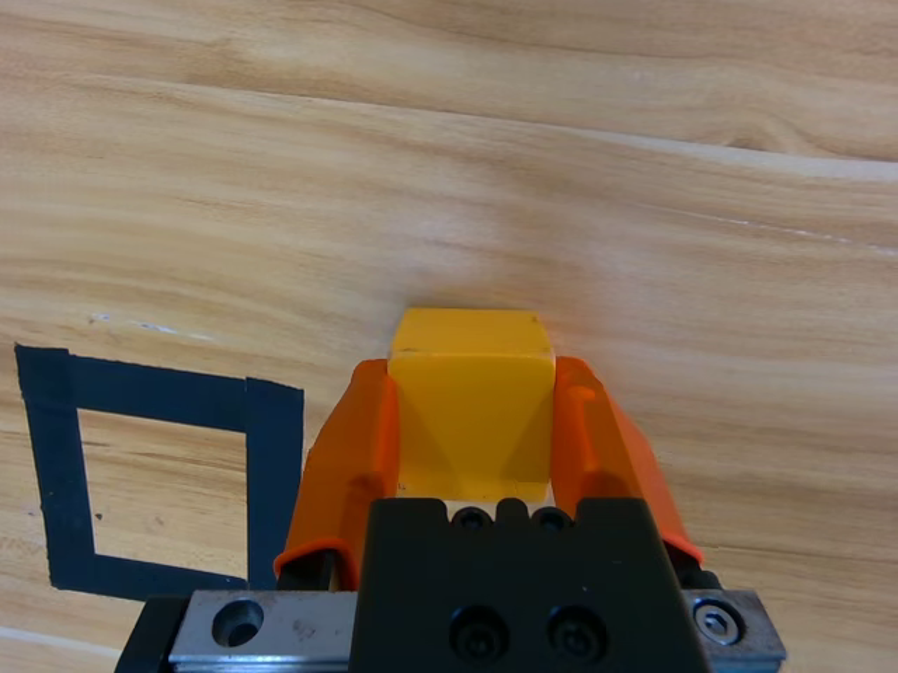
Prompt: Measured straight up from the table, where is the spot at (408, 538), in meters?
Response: 0.095 m.

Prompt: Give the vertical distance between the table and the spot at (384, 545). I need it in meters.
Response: 0.097 m.

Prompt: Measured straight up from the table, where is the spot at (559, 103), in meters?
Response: 0.000 m.

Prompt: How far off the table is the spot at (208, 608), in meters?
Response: 0.101 m.

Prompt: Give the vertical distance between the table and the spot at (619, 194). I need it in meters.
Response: 0.000 m.

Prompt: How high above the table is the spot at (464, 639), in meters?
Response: 0.106 m.

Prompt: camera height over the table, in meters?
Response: 0.159 m.

